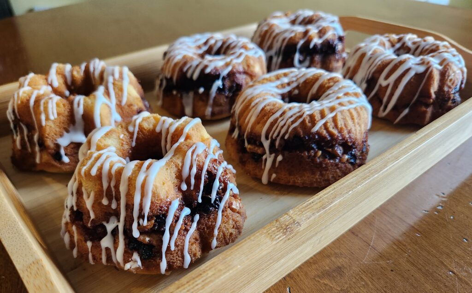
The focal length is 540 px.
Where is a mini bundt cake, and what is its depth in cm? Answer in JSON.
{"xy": [150, 195], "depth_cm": 27.9}
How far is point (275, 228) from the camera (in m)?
0.26
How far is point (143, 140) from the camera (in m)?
0.33
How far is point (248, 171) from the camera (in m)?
0.38
